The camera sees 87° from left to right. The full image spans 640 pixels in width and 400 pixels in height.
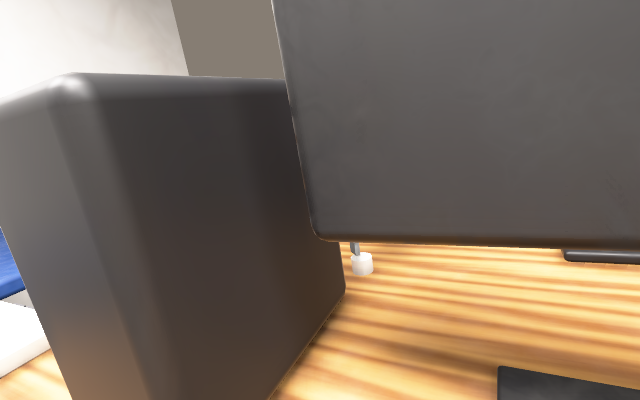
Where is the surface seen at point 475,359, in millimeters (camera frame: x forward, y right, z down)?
(429, 199, 204)

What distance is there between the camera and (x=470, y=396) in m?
0.378

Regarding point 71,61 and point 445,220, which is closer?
point 445,220

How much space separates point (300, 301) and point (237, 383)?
13.9 centimetres

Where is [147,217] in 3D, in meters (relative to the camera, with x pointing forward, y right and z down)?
(0.268, -0.138, 0.014)

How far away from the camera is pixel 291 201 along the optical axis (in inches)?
17.93

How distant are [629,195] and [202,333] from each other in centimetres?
35.1

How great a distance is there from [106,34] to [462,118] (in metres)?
3.727

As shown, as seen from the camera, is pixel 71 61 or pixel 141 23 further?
pixel 141 23

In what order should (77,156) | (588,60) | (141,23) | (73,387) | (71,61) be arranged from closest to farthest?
1. (588,60)
2. (77,156)
3. (73,387)
4. (71,61)
5. (141,23)

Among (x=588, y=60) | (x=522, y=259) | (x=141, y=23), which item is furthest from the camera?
(x=141, y=23)

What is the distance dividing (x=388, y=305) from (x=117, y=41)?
3.628m

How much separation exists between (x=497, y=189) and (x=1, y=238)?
1.746 m

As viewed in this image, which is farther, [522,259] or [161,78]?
[522,259]

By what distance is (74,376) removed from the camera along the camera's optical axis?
1.148 feet

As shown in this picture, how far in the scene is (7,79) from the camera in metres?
2.404

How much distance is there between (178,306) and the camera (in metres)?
0.292

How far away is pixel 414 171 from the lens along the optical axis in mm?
279

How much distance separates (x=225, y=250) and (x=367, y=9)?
254 millimetres

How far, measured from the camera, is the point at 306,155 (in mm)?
322

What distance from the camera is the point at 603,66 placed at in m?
0.208

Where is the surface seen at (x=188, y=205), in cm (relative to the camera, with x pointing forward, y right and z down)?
(30.4, -11.9, 0.5)

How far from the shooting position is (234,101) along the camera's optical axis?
0.362m
